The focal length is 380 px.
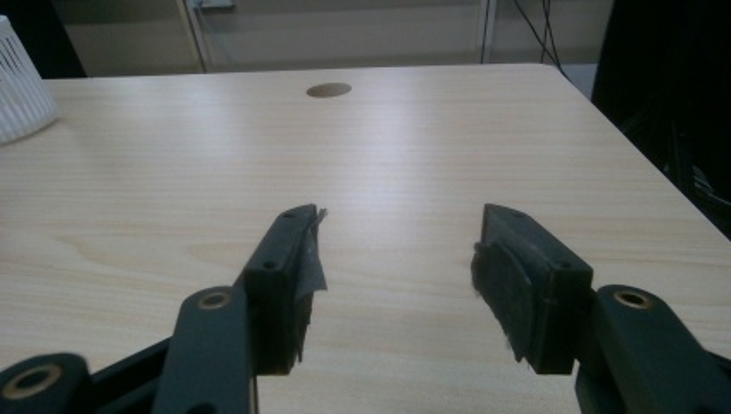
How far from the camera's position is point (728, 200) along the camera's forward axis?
982 mm

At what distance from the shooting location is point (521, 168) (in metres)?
0.264

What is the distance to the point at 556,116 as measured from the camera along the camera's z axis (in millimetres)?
332

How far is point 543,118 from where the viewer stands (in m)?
0.329

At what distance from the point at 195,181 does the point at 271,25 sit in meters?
1.507

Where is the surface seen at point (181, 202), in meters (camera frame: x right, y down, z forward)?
(-0.124, -0.003, 0.253)

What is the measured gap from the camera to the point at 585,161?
0.267 meters

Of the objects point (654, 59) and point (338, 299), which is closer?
point (338, 299)

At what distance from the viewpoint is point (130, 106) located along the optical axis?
1.438 ft

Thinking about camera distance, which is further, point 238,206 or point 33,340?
point 238,206

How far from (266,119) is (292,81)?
0.122 m

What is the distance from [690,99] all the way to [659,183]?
3.529ft

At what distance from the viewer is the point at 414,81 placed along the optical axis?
17.12 inches

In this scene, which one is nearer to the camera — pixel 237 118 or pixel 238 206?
pixel 238 206

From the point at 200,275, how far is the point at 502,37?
1.573 meters

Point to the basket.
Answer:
[18,85]

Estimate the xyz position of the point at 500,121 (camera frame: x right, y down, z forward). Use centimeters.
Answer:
(12.0, -7.6, 33.1)

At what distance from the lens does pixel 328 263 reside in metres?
0.198
